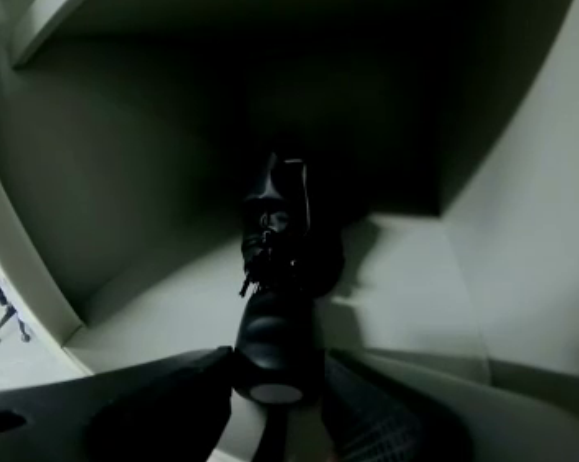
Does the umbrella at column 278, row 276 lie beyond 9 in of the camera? No
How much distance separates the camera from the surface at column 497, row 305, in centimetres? 11.2 cm
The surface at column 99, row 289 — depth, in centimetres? 18.0 cm
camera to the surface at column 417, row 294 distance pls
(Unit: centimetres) 15.9 cm
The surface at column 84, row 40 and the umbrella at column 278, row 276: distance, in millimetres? 241 mm
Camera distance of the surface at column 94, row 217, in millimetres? 174 mm
